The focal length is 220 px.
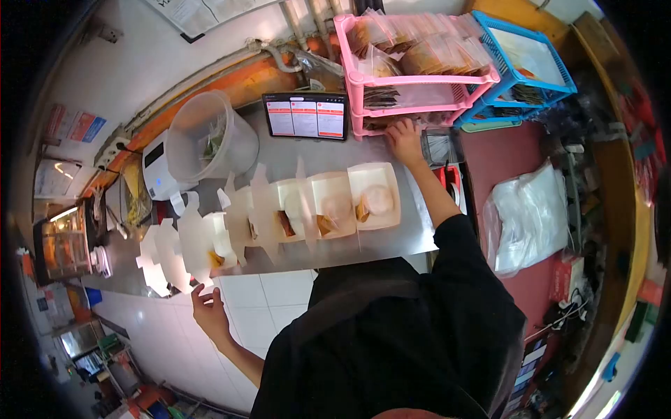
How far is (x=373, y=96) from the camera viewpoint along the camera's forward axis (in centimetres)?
44.1

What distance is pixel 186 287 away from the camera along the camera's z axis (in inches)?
23.50

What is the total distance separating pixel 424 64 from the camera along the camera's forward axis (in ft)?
0.973

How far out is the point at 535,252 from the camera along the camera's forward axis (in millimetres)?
506

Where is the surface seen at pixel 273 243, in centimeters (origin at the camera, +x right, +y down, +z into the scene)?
(-20.8, 8.2, 61.2)

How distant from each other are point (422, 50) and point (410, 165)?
0.267 metres

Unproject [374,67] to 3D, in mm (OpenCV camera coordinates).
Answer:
(56, -268, 318)

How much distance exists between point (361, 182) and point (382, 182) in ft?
0.200

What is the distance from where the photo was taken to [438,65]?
28.1 centimetres

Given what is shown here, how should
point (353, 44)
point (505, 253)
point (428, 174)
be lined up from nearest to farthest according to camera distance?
point (353, 44) → point (428, 174) → point (505, 253)

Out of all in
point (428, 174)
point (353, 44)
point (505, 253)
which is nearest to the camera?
point (353, 44)

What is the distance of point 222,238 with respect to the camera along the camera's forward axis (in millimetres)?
681

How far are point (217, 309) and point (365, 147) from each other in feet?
1.909

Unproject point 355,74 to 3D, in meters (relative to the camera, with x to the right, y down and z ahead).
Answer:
(0.020, -0.230, 0.297)

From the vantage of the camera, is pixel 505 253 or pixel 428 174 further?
pixel 505 253

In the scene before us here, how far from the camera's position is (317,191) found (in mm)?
674

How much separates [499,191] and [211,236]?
3.177 ft

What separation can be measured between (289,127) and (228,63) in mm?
280

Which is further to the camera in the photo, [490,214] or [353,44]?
[490,214]

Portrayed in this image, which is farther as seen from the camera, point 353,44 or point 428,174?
point 428,174

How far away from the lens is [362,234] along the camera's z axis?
649 mm

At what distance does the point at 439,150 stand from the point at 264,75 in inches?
23.36

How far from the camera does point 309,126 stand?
0.599m
